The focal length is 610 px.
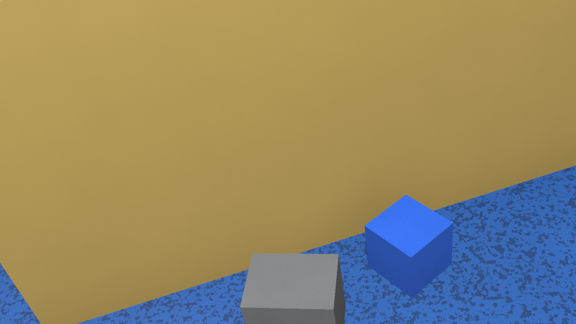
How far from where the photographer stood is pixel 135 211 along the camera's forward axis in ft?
1.199

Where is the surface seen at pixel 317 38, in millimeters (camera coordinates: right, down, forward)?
(16, -67, 330)

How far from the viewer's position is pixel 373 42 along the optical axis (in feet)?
1.120

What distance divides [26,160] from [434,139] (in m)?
0.247

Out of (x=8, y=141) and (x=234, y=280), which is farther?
(x=234, y=280)

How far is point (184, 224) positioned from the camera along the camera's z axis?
0.382 m

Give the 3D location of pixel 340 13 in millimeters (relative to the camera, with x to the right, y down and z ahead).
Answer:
(28, -79, 325)

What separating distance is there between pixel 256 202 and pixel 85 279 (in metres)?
0.119

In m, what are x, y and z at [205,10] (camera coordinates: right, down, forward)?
(-0.041, -0.075, 0.303)

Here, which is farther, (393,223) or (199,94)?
(393,223)

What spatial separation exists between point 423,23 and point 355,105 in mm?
61

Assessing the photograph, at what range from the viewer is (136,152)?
1.119 ft

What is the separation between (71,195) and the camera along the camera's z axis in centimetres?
34.6

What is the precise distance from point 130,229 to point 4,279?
0.143 metres

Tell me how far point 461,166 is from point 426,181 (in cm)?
2.6

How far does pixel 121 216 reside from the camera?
0.365m

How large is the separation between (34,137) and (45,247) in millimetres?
78

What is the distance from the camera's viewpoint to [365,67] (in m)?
0.350

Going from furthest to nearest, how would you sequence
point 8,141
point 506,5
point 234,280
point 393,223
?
point 234,280, point 393,223, point 506,5, point 8,141

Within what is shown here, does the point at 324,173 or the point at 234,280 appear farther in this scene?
the point at 234,280

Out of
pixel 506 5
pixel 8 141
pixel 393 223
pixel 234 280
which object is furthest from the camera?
pixel 234 280

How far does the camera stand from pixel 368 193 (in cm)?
41.1

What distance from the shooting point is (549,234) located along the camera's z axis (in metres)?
0.408
